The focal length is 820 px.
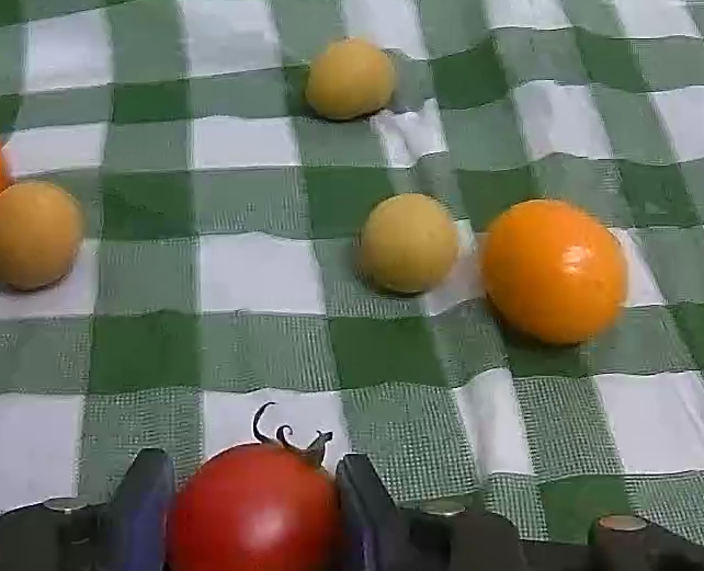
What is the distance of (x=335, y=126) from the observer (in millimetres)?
265

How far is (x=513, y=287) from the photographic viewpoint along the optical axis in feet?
0.661

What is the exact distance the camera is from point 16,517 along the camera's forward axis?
0.295 ft

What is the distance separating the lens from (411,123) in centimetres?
26.5

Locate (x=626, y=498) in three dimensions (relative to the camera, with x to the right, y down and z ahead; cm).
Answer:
(6.0, 4.6, 16.7)

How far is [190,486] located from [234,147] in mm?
144

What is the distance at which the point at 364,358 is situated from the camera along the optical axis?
19.8 cm

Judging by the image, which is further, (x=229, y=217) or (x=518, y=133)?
(x=518, y=133)

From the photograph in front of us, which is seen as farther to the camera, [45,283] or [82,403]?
[45,283]

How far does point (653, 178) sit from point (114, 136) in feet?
0.573

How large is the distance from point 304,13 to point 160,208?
0.343 ft

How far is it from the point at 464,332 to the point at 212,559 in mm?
98

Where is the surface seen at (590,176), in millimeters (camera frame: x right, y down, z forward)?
(76, -34, 250)

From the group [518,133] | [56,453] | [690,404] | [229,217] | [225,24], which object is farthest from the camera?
[225,24]

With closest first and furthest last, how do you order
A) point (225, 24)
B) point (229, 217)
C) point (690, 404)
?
point (690, 404), point (229, 217), point (225, 24)

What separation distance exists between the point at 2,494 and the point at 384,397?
88 mm

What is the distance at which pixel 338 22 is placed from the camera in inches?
11.48

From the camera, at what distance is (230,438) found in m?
0.175

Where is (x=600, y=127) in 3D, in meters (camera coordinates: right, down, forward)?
(0.083, -0.052, 0.261)

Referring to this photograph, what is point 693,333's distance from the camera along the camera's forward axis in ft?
0.689

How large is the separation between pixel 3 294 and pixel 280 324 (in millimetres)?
74

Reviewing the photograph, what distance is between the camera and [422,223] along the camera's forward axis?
8.44 inches

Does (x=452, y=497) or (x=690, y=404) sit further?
(x=690, y=404)
